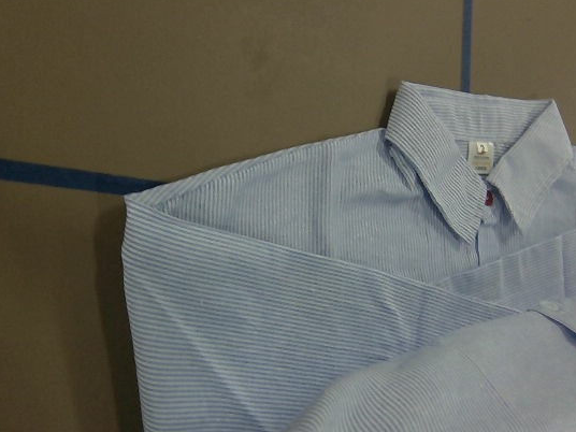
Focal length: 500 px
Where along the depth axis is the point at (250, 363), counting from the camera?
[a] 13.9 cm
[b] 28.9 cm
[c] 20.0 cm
[b]
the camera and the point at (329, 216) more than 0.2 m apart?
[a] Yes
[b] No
[a]
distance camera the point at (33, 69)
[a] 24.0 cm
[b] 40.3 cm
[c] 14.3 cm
[a]
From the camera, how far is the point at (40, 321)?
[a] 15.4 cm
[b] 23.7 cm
[b]
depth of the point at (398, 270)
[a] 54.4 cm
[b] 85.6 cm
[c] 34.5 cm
[c]
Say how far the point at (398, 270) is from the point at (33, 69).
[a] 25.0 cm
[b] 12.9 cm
[a]
